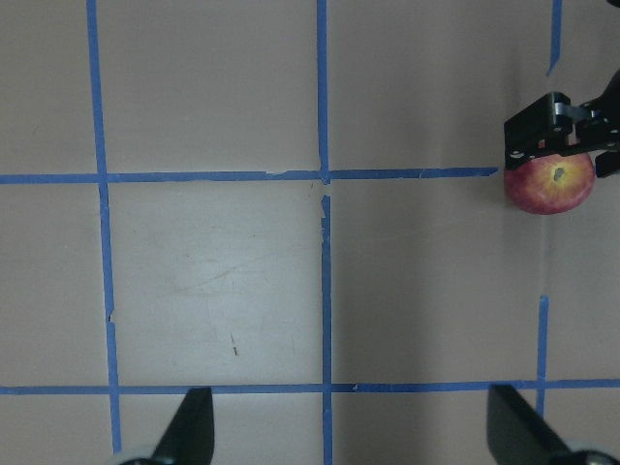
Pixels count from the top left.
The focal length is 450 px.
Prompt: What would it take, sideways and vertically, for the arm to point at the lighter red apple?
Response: right 206 mm / up 74 mm

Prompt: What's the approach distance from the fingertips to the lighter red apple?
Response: 269 mm

